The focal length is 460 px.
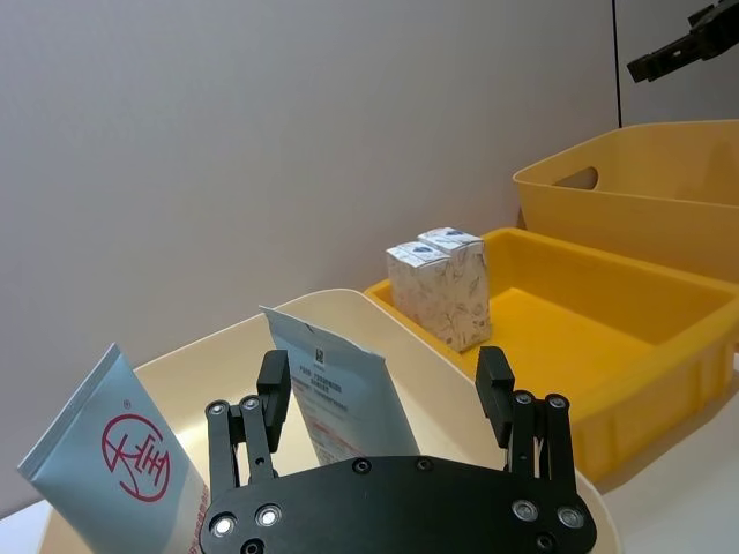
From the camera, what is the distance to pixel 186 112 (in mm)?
359

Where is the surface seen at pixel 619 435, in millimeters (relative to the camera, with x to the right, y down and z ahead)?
(145, 91, 260)

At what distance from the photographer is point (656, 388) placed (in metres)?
0.247

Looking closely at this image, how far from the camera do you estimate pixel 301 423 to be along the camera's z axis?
0.395m

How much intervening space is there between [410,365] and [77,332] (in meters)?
0.276

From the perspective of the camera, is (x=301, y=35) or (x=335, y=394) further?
(x=301, y=35)

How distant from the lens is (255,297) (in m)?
0.425

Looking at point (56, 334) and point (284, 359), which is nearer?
point (284, 359)

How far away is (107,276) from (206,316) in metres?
0.087

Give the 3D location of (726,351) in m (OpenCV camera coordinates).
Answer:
(0.226, 0.046, 0.283)

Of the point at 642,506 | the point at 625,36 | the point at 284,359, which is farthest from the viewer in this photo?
the point at 625,36

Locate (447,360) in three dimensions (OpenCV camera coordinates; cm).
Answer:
(5.0, 5.2, 28.9)

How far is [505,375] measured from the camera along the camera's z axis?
165 mm

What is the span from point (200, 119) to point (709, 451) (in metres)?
0.424

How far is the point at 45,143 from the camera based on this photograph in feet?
1.084

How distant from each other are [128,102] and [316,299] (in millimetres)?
226

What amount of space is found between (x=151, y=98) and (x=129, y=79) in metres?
0.019

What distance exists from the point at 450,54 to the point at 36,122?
13.79 inches

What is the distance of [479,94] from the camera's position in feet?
1.486

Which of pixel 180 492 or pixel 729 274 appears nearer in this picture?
pixel 180 492

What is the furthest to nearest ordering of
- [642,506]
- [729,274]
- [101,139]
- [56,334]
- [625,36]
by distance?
[625,36]
[56,334]
[101,139]
[729,274]
[642,506]

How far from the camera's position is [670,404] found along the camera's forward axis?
27.4cm

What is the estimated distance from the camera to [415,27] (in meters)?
0.409
